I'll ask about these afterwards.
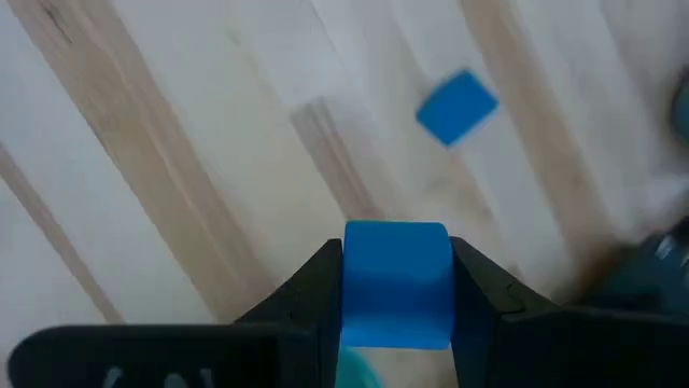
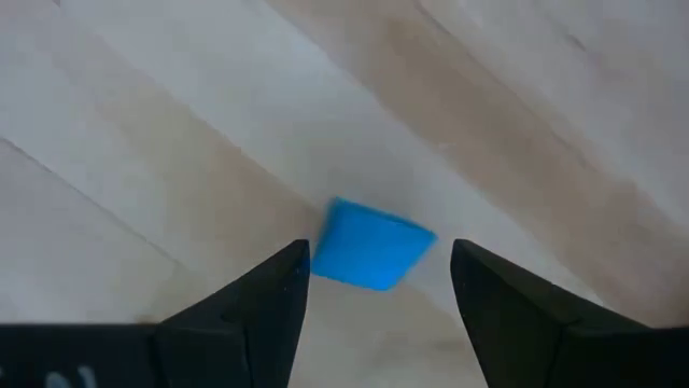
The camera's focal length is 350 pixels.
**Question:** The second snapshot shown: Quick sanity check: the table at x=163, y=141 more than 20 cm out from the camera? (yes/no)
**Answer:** No.

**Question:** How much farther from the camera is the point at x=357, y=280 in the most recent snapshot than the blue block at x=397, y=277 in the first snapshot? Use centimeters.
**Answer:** 4.6 cm.

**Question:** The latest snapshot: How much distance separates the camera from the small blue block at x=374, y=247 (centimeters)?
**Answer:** 12.9 cm.

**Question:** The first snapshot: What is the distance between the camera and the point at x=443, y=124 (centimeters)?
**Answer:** 22.6 cm.

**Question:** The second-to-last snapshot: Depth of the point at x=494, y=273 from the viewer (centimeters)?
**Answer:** 8.1 cm.

